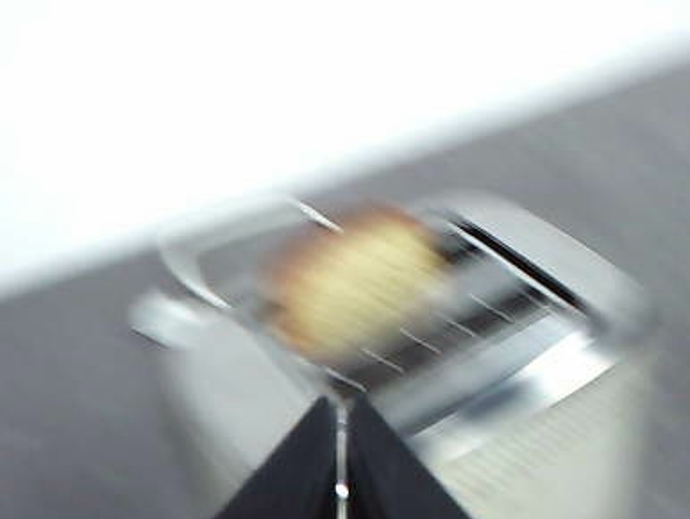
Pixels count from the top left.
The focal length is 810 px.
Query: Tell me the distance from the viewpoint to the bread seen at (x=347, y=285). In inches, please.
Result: 17.4 in
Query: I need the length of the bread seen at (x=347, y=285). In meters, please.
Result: 0.103 m
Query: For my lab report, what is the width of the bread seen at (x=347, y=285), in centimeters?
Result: 6.7 cm
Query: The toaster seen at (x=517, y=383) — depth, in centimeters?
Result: 39.6 cm
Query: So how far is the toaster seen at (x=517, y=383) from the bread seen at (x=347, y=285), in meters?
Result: 0.104 m
